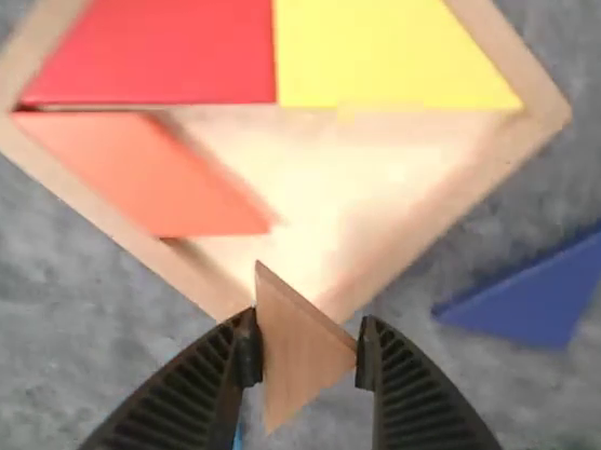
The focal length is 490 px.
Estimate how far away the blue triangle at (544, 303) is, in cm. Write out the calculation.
True size ≈ 3.5 cm
Edges: (522, 259), (565, 344)
Size in pixels = sqrt((565 - 522)^2 + (344 - 259)^2) = 95 px
Distance = focal length * true size / size in pixels = 490 * 3.5 / 95 = 18.1 cm
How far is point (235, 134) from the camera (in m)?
0.152
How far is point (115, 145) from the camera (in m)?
0.144
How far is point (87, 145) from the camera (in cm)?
14.4
